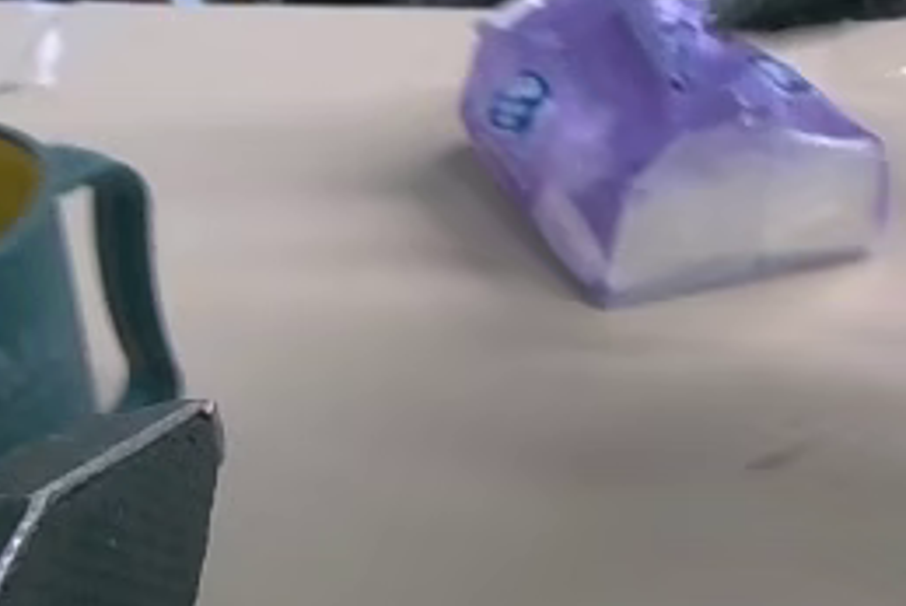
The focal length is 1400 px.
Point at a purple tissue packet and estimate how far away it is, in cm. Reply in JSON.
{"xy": [669, 169], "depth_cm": 36.4}
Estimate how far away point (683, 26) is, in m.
0.399
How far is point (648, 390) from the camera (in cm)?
35.0
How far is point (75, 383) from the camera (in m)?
0.256
